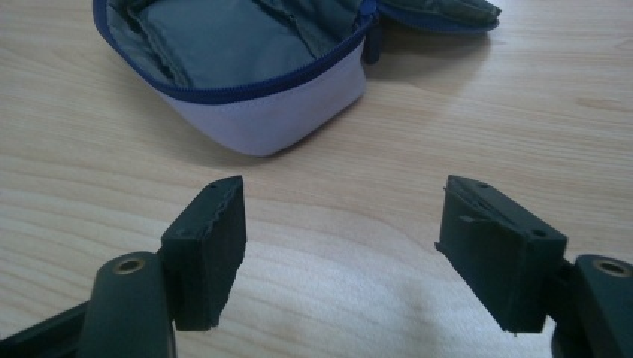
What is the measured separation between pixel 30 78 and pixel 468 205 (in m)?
0.323

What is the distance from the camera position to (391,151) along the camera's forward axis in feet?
0.572

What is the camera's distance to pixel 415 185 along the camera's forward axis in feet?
0.527

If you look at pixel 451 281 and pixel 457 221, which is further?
pixel 451 281

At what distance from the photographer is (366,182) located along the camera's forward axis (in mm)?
165

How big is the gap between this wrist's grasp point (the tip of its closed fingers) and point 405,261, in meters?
0.050

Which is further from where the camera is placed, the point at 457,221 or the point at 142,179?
the point at 142,179

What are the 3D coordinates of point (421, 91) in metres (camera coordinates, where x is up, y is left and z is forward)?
(0.053, -0.065, 0.198)

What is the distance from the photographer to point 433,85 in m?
0.200

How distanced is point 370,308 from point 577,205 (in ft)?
0.346

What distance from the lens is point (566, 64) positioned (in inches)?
7.82

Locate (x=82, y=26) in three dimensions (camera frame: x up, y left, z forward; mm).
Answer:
(139, 212, 293)

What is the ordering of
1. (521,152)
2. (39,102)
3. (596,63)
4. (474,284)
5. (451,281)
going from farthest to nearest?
(39,102) → (596,63) → (521,152) → (451,281) → (474,284)

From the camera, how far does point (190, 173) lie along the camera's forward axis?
180 mm

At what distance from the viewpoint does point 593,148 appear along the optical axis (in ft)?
0.532

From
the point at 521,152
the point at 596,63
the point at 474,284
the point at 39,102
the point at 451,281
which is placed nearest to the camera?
the point at 474,284

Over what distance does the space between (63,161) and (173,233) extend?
178 millimetres

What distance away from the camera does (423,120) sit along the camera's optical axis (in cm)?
18.5

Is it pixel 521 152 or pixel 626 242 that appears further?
pixel 521 152

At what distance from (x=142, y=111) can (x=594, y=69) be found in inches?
11.21

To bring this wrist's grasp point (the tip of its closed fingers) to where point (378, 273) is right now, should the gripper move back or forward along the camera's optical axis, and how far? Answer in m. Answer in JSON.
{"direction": "forward", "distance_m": 0.026}

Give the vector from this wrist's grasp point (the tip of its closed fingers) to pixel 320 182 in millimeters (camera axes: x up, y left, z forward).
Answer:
(4, 7, 55)

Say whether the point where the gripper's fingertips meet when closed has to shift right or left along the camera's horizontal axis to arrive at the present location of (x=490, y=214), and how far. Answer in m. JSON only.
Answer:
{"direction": "right", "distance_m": 0.033}

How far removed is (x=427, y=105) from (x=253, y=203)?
0.116 meters

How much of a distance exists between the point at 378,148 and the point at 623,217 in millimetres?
111

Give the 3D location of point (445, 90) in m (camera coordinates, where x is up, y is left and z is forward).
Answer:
(0.054, -0.079, 0.197)

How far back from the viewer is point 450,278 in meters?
0.134
